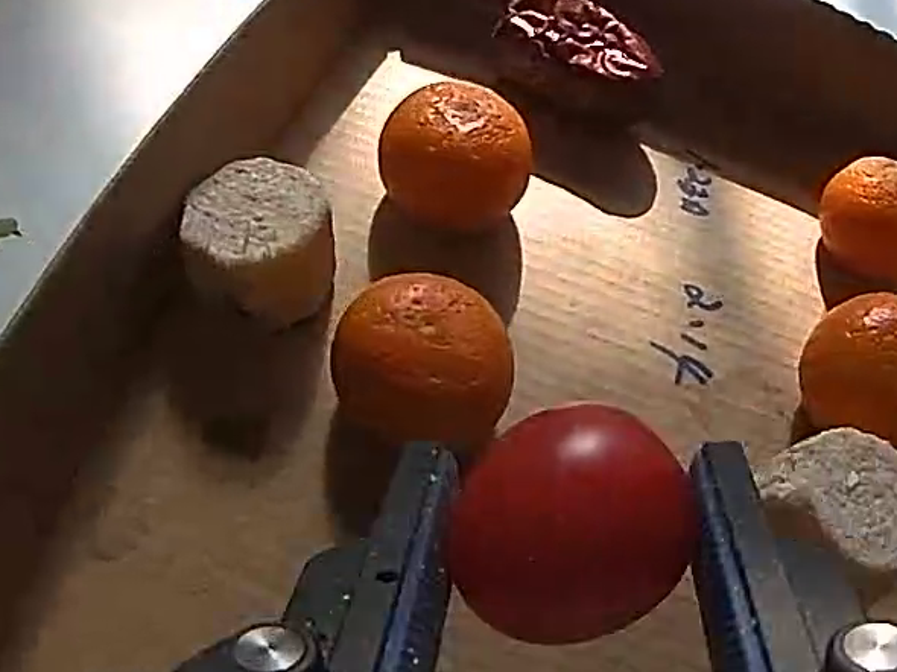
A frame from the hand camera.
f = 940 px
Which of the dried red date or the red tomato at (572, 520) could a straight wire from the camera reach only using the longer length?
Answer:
the dried red date
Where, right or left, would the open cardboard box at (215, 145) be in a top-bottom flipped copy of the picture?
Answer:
left
